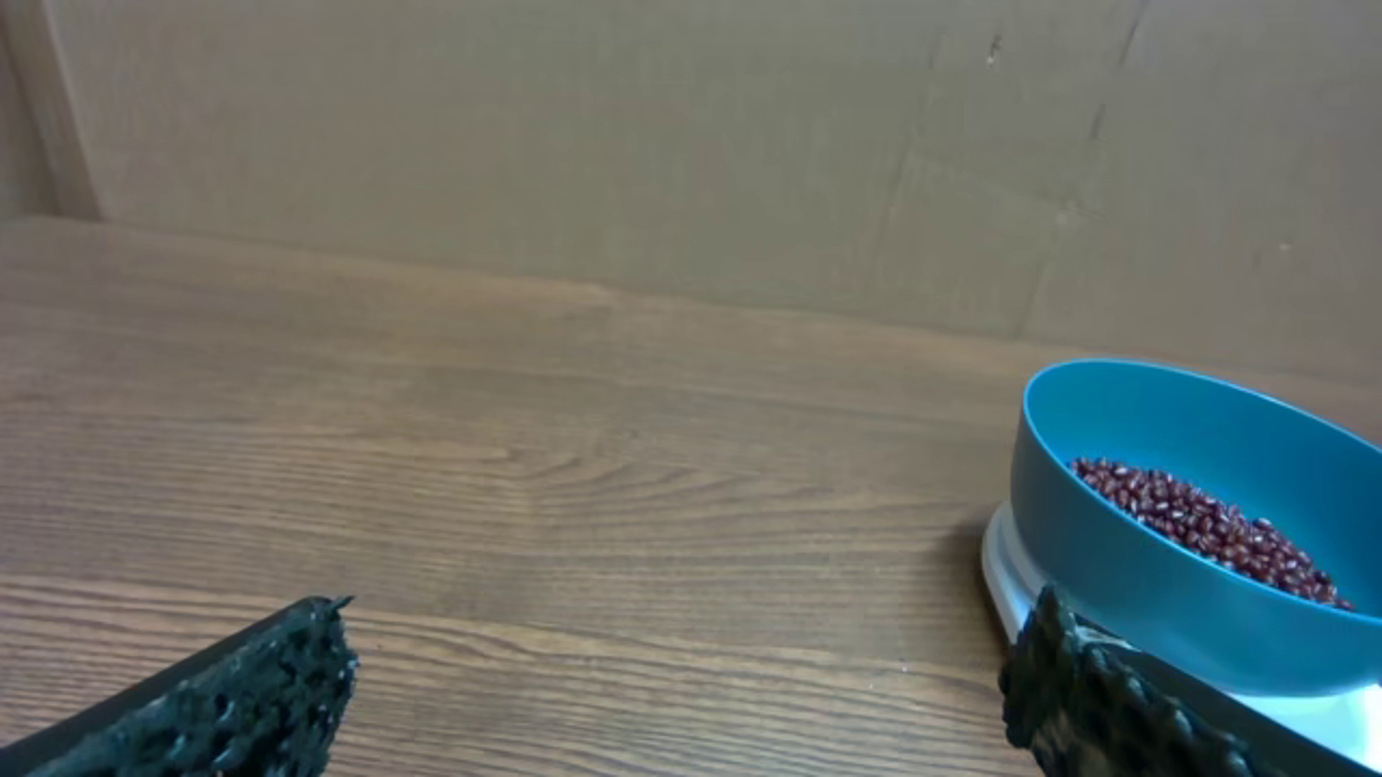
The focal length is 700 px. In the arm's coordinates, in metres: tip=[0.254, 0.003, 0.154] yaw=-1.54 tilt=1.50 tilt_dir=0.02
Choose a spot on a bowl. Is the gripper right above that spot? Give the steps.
Bowl: at (1264, 644)
Spot straight below the gripper: below the picture
Error right in the picture ≈ 0.205 m
Error up in the picture ≈ 0.092 m
Picture right, in the arm's axes = (cos(yaw), sin(yaw)) = (cos(-1.54), sin(-1.54)) = (0.031, -1.000)
Picture up, in the arm's axes = (-sin(yaw), cos(yaw)) = (1.000, 0.031)
Move = error right * picture right + error up * picture up = 0.205 * (0.031, -1.000) + 0.092 * (1.000, 0.031) = (0.098, -0.202) m
Target = tip + move = (0.254, 0.003) + (0.098, -0.202) = (0.352, -0.199) m
Distance to move = sqrt(0.098^2 + (-0.202)^2) = 0.225 m
Lined up (within 0.02 m)? 0.225 >= 0.02, so no
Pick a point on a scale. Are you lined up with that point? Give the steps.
Scale: at (1335, 721)
Spot straight below the gripper: below the picture
Error right in the picture ≈ 0.280 m
Error up in the picture ≈ 0.108 m
Picture right, in the arm's axes = (cos(yaw), sin(yaw)) = (cos(-1.54), sin(-1.54)) = (0.031, -1.000)
Picture up, in the arm's axes = (-sin(yaw), cos(yaw)) = (1.000, 0.031)
Move = error right * picture right + error up * picture up = 0.280 * (0.031, -1.000) + 0.108 * (1.000, 0.031) = (0.117, -0.277) m
Target = tip + move = (0.254, 0.003) + (0.117, -0.277) = (0.371, -0.274) m
Distance to move = sqrt(0.117^2 + (-0.277)^2) = 0.301 m
Lined up (within 0.02 m)? 0.301 >= 0.02, so no
